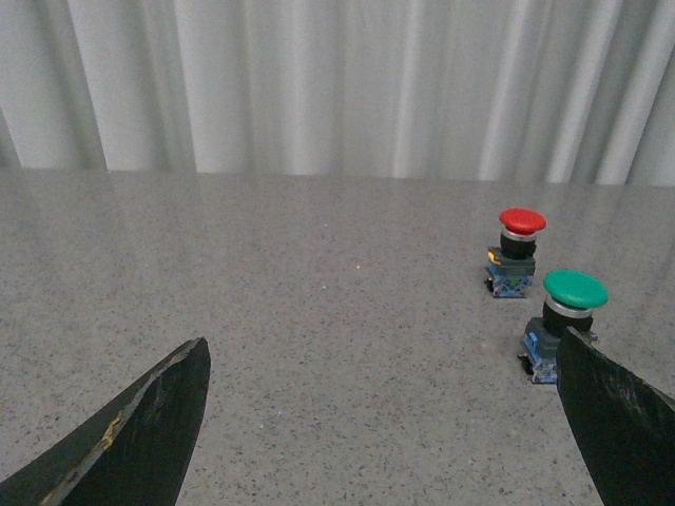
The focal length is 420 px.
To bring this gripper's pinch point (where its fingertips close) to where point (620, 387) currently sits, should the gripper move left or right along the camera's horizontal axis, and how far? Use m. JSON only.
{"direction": "right", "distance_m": 0.045}

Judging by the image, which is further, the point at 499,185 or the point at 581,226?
the point at 499,185

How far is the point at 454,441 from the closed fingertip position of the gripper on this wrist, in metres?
0.18

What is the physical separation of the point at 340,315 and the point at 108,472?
29.7 cm

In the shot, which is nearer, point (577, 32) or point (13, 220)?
point (13, 220)

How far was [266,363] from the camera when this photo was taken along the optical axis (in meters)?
0.30

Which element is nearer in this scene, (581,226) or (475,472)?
(475,472)

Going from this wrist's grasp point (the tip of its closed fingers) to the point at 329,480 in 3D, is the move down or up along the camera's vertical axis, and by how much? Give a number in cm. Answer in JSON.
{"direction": "down", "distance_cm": 9.8}

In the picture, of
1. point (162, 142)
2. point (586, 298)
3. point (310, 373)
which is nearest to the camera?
point (586, 298)

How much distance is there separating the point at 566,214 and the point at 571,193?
0.10 metres

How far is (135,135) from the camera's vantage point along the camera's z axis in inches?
26.09

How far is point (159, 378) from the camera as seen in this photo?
3.15 inches

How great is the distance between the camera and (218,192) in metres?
0.62

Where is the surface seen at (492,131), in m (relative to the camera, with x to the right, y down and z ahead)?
(0.236, -0.196, 0.641)

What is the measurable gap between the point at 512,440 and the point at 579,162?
0.58 m

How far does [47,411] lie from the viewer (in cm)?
26.4

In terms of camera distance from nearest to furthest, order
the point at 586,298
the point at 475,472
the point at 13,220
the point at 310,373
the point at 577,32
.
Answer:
the point at 475,472 < the point at 586,298 < the point at 310,373 < the point at 13,220 < the point at 577,32

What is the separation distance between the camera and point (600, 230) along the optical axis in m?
0.52

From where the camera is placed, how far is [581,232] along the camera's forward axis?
1.676 feet

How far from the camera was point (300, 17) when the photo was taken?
570 mm

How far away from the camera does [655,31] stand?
562 mm

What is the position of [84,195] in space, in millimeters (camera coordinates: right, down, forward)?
(-360, -91, 595)

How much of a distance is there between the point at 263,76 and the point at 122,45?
0.20m

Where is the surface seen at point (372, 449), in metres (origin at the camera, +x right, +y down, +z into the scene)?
(0.021, 0.111, 0.244)

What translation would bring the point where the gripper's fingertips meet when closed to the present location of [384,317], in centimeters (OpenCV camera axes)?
(3.1, 2.8, 25.4)

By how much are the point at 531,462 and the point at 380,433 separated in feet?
0.28

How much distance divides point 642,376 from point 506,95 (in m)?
0.45
